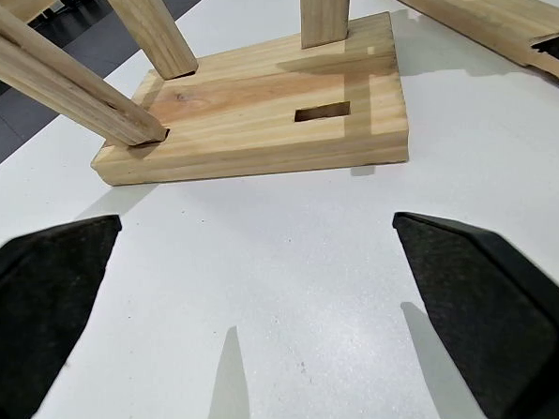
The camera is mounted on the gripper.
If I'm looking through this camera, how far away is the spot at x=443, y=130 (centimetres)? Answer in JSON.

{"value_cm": 19.0}

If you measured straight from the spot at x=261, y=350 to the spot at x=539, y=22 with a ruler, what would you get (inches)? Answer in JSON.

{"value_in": 10.9}

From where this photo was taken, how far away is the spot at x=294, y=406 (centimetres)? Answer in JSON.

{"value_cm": 12.4}

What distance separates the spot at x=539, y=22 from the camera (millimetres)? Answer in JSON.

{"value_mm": 193}

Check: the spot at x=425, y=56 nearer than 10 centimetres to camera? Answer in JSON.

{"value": false}

